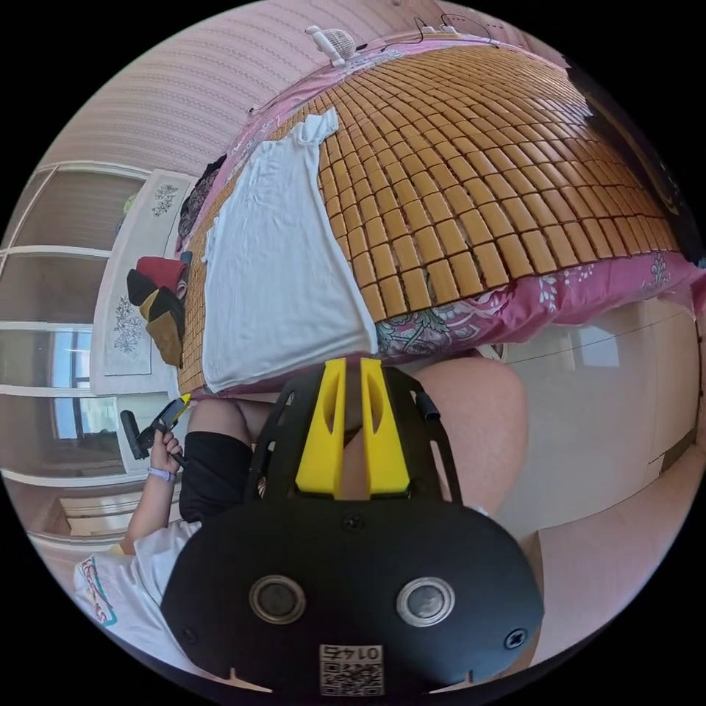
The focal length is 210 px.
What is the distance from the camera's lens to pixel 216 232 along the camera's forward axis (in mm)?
480

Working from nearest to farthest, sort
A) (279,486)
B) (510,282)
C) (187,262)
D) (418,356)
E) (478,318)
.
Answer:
(279,486), (510,282), (478,318), (418,356), (187,262)

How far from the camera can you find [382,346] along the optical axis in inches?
9.00

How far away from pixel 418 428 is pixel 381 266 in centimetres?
16.8

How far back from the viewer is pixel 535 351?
1.579ft

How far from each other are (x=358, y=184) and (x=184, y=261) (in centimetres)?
90.3

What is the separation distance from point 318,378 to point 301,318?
171 mm

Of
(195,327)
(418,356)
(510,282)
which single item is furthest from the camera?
(195,327)

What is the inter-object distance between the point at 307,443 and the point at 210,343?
498mm

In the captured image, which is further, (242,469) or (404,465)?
(242,469)

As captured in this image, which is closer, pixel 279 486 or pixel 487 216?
pixel 279 486

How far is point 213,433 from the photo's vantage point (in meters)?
0.392

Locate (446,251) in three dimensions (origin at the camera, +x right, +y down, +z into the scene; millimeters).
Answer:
(83, -95, 158)

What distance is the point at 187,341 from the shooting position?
23.49 inches

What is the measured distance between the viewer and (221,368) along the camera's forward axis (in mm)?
392

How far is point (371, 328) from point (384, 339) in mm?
27

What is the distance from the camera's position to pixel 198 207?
0.792m

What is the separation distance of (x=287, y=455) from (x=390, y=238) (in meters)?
0.207

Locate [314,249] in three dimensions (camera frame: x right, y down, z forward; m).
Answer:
(-0.050, -0.140, 0.242)

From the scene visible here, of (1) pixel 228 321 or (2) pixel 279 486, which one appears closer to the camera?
(2) pixel 279 486

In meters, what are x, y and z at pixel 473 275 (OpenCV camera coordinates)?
(0.101, -0.069, 0.147)

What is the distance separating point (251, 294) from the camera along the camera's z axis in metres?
0.327

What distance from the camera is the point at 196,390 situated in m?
0.541
